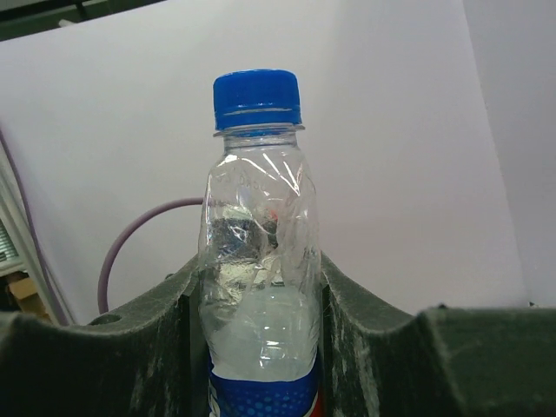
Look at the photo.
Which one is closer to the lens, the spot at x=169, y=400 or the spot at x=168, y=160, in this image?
the spot at x=169, y=400

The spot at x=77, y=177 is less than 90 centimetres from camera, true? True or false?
true

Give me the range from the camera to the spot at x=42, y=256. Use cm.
67.5 centimetres

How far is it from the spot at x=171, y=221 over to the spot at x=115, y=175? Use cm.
14.4 centimetres

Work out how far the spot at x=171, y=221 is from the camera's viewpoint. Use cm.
70.7 centimetres

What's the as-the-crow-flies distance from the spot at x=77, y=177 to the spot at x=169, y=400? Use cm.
71.1 centimetres

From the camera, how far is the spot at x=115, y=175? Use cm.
68.0 centimetres

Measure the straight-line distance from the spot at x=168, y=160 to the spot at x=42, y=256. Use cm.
31.8 centimetres

